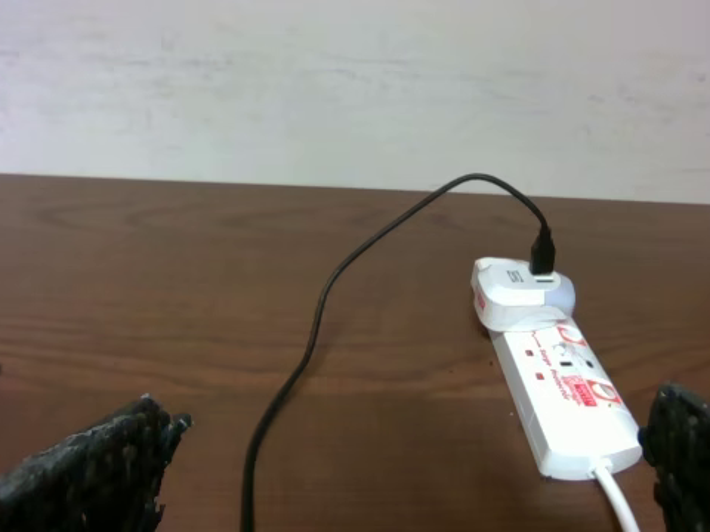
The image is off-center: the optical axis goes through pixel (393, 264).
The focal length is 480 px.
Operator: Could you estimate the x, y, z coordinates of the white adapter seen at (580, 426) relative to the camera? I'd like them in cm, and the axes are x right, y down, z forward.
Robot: 11.0, 9.6, 28.1
